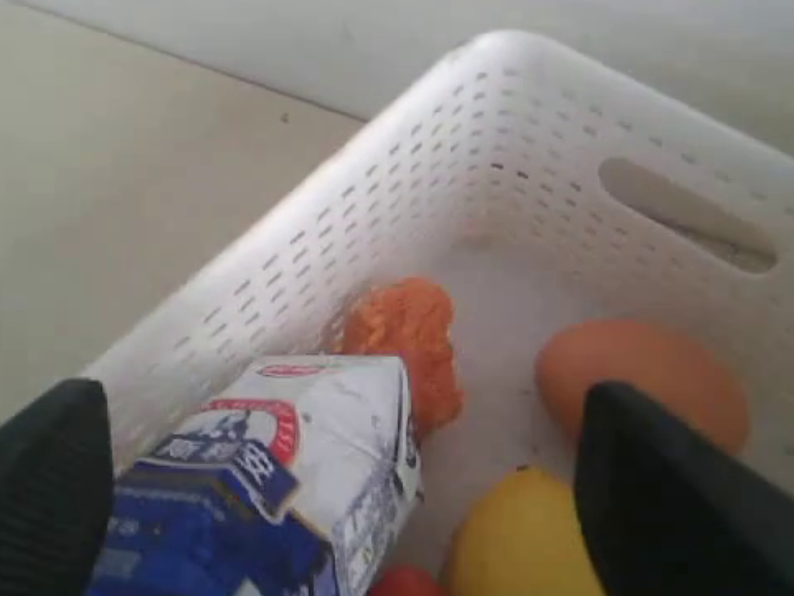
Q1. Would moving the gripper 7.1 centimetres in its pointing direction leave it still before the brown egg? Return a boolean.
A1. True

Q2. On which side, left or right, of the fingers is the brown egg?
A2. Right.

